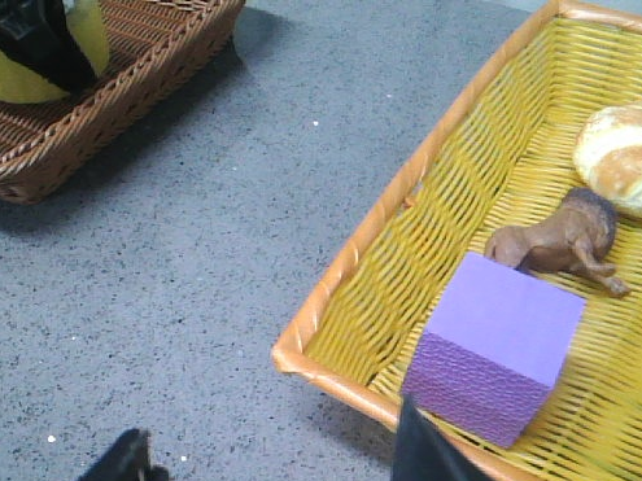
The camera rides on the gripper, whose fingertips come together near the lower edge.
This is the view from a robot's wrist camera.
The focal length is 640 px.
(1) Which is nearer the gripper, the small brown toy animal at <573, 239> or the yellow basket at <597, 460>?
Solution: I'd say the yellow basket.
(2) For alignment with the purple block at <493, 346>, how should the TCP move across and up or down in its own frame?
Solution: It's 9.9 centimetres to the right and 5.2 centimetres down.
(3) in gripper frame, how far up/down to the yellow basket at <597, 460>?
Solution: Move the gripper 11.7 centimetres down.
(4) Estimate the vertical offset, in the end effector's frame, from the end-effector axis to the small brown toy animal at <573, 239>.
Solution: Move 3.1 centimetres down.
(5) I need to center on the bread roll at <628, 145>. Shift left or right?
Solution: Going by the photo, right.
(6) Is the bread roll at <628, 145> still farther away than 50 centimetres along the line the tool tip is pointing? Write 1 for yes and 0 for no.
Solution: 0
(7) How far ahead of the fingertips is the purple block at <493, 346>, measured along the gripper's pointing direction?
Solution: Close to 16.5 centimetres.
